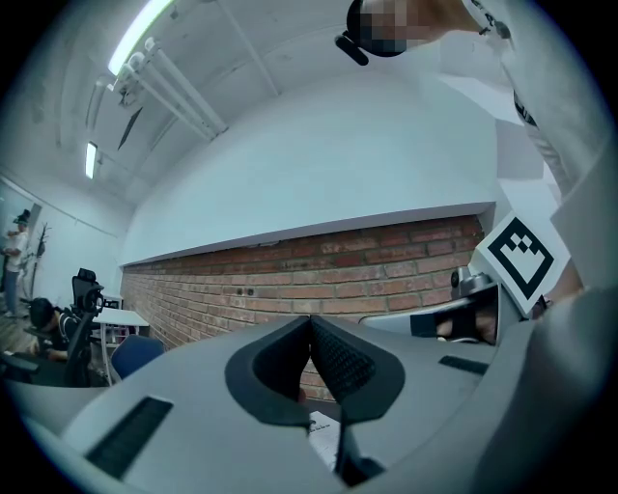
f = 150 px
- the spot at pixel (x=200, y=270) z-depth (mm): 833
- the spot at pixel (x=265, y=145) depth value (mm): 802
- depth to the spot at pixel (x=374, y=210) (mm): 458
- depth offset the spot at pixel (x=185, y=201) relative to the spot at pixel (x=281, y=197) (mm): 345
- the spot at pixel (x=263, y=167) depth (from camera) (mm): 720
- dist the spot at pixel (x=374, y=210) to the spot at pixel (x=281, y=197) (mm): 377
- the spot at pixel (x=261, y=316) camera range (mm): 606
